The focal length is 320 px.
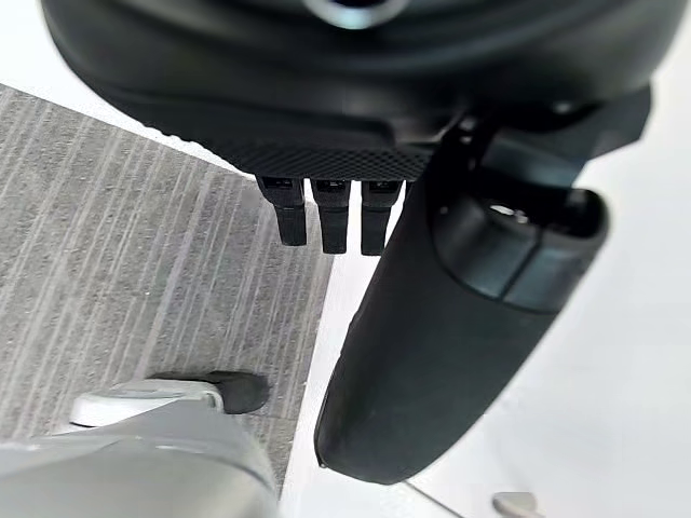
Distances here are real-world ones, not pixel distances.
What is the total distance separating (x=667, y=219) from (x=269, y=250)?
57.9cm

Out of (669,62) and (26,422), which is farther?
(26,422)

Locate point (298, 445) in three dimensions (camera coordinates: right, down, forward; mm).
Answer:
(-114, 302, 575)

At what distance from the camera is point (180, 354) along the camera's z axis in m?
0.542

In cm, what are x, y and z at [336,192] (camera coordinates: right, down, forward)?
(-1.0, -3.2, 12.2)

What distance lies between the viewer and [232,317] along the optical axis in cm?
58.6

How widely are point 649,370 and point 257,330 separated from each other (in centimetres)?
55.9

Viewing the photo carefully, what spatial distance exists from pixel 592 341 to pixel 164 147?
688 millimetres

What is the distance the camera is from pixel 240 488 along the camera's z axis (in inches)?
6.53

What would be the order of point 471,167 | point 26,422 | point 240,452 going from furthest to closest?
point 26,422
point 240,452
point 471,167

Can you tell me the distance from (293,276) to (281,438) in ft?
0.987

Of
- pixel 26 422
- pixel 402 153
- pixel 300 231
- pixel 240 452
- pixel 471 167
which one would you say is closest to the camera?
pixel 471 167

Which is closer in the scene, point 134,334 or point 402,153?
point 402,153

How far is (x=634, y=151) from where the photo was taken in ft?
0.632

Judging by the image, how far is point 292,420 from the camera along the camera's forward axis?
0.601 meters

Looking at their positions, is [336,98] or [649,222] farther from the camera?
[649,222]

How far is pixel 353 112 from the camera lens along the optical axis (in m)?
0.047

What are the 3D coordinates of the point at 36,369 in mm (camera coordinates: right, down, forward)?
(-476, 137, 461)

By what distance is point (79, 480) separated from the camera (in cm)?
13.5

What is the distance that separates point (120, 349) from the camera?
51.0cm

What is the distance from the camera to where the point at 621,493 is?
5.97 inches
